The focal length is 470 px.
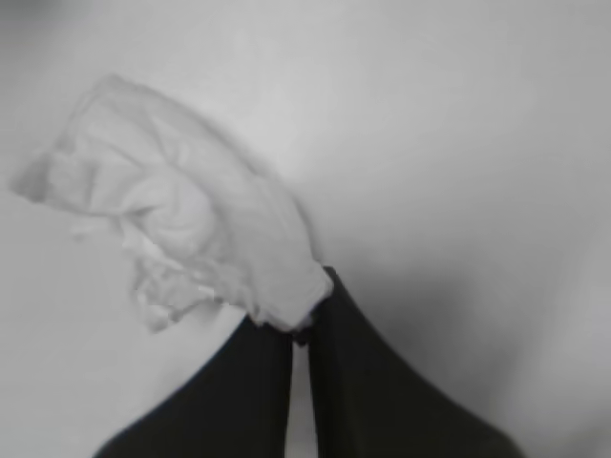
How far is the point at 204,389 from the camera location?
71 millimetres

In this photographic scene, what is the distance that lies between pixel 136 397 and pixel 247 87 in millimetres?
123

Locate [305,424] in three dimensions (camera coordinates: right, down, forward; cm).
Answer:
(-0.1, 7.5, 16.6)

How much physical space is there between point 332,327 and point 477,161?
101 millimetres

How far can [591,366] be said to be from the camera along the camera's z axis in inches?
6.58

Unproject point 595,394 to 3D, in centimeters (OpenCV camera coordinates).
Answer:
(10.2, 6.5, 16.7)

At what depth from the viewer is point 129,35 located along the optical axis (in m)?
0.166

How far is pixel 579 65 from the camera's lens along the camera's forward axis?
157 mm

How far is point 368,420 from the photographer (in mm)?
62

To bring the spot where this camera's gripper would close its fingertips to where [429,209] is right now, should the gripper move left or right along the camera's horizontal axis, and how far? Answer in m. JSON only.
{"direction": "right", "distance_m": 0.045}

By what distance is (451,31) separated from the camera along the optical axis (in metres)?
0.159

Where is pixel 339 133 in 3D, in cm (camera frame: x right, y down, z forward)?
(1.1, -2.8, 16.7)

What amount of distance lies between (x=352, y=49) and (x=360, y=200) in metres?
0.053

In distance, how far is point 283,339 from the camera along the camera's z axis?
89 mm

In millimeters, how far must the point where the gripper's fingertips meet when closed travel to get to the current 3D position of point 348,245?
54

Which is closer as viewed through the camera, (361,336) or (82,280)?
(361,336)

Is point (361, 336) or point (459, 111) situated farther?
point (459, 111)

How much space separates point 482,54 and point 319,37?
0.056 metres

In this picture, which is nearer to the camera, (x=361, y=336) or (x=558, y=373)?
(x=361, y=336)

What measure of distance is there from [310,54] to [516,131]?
0.076 m

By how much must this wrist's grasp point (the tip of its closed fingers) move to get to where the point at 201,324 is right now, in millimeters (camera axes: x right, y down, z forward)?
(-38, 16, 52)

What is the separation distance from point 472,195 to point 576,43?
0.059 metres

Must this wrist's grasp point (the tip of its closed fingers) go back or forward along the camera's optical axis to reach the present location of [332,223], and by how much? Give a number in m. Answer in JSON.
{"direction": "forward", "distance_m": 0.049}

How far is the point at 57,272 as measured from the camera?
0.578ft

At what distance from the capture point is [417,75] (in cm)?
16.3
